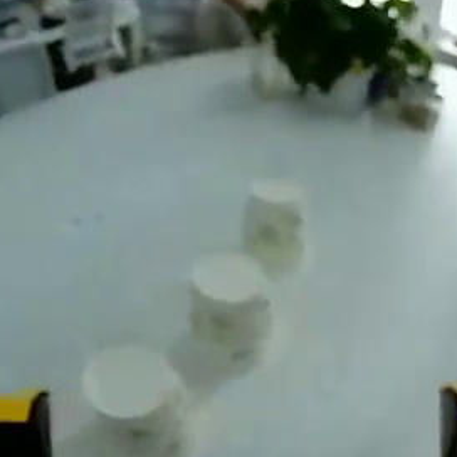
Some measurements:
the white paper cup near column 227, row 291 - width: 5.2 cm
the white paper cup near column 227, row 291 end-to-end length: 7.9 cm
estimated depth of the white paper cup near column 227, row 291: 23.0 cm
